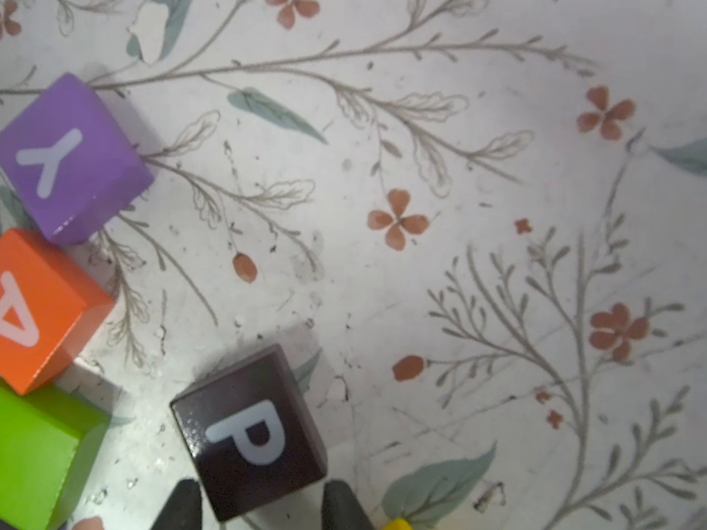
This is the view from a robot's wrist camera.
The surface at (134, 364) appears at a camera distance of 0.105 meters.
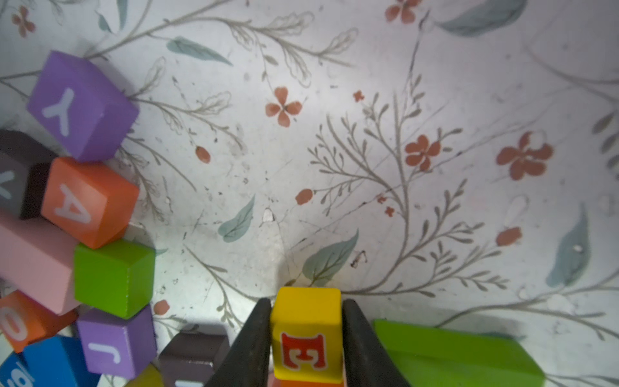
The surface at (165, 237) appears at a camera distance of 0.111 meters.
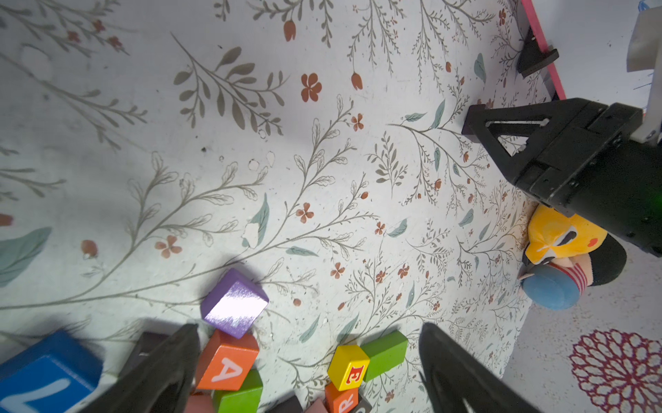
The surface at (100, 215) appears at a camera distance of 0.112 meters.
